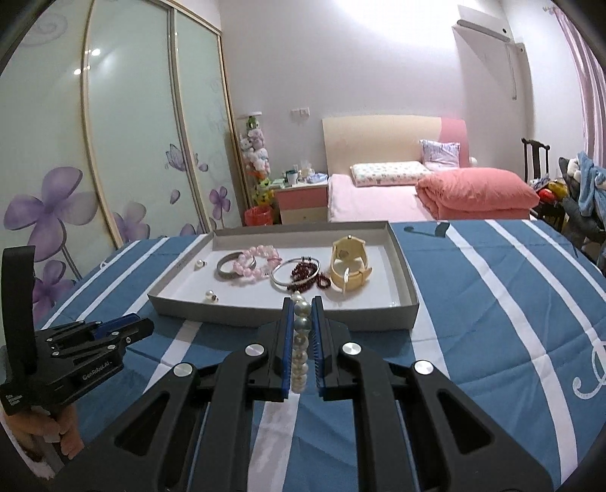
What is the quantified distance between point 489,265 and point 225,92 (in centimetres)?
245.6

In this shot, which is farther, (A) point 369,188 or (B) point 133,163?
(A) point 369,188

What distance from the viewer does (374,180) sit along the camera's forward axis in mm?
1702

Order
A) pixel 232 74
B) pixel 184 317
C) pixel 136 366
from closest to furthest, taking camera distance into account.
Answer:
pixel 136 366
pixel 184 317
pixel 232 74

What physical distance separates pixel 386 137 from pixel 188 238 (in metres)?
1.998

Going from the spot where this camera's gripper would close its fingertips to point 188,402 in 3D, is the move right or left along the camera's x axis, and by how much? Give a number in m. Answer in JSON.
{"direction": "left", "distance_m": 0.034}

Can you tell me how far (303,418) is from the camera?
0.146 meters

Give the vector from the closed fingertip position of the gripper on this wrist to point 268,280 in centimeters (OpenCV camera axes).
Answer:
(-4.9, 1.1, 19.2)

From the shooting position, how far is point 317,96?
6.137ft

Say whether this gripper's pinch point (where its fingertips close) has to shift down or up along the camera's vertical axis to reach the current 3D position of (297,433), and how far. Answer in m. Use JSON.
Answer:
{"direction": "down", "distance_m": 0.105}

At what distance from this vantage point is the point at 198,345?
0.737 ft

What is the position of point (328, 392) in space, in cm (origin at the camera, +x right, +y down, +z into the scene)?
(0.8, 4.6, 6.2)

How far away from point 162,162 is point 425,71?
94.59 inches

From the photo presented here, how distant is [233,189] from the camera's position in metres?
2.144

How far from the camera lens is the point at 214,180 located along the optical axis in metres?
1.767

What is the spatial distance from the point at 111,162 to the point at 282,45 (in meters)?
1.904

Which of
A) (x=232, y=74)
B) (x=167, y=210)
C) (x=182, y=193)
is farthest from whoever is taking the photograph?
(x=232, y=74)

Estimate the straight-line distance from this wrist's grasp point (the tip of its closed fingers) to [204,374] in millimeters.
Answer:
72

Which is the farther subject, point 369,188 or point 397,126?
point 397,126

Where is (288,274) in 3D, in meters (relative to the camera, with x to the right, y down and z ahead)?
(-0.021, 0.041, 0.327)

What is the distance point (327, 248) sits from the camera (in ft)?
1.246

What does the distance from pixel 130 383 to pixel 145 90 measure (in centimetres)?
150.3

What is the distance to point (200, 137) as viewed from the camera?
1545 mm

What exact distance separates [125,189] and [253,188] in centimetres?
140.9

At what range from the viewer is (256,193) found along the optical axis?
216.6cm

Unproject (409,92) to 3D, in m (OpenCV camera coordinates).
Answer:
(1.024, -1.465, 1.710)

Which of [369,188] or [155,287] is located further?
[369,188]
